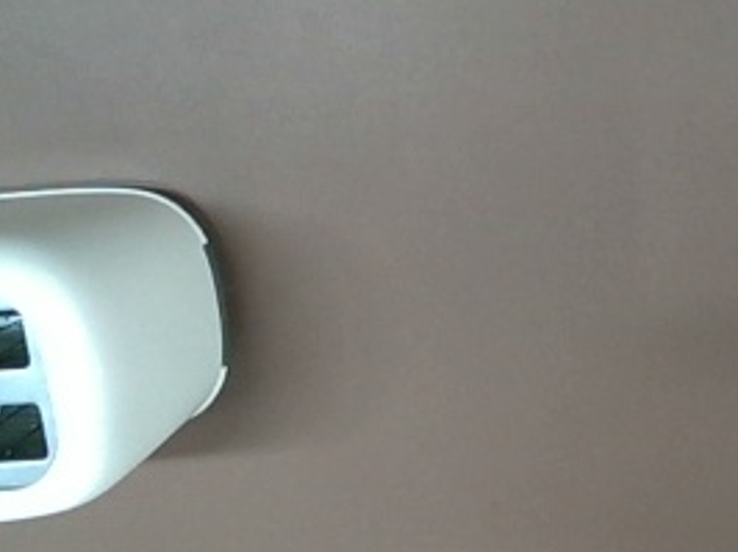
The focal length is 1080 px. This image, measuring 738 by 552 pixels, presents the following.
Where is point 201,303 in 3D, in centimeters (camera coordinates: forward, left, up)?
(58.5, 8.7, -1.5)

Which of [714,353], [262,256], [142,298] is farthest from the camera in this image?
[262,256]

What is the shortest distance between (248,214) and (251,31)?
0.099 m

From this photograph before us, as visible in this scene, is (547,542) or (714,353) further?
(547,542)

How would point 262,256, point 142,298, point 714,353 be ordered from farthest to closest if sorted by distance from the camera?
1. point 262,256
2. point 714,353
3. point 142,298

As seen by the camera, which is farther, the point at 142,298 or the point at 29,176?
the point at 29,176

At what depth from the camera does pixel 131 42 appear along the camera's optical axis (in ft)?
1.988

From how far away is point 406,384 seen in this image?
2.024 ft

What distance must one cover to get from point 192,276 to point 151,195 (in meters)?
0.059

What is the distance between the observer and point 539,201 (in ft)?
1.907

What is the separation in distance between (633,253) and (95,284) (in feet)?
0.910

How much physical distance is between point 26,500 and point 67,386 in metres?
0.060

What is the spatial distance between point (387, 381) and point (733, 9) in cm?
27.8

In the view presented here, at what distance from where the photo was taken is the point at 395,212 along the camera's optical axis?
0.598m

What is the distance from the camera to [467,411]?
61.4 cm

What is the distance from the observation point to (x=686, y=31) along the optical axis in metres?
0.549

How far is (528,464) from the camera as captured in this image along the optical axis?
0.613 m

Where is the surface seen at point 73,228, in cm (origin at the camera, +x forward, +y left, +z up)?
(52.4, 13.5, 2.1)

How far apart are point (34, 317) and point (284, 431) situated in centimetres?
20.1

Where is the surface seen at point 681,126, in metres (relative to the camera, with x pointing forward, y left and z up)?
(0.559, -0.166, 0.080)

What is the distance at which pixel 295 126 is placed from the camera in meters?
0.598

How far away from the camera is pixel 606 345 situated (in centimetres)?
59.1
